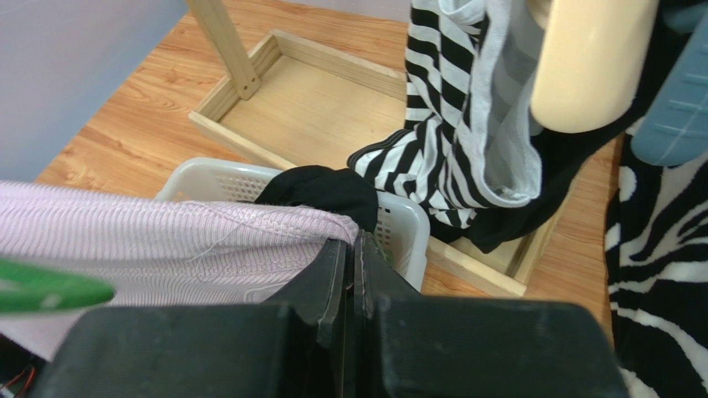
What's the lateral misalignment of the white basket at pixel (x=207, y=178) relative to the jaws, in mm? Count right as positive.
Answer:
-197
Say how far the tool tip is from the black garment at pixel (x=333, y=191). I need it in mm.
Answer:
270
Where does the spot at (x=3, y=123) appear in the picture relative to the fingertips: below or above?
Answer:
above
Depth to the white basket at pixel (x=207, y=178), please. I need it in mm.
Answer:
493
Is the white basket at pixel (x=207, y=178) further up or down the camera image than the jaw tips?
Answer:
up
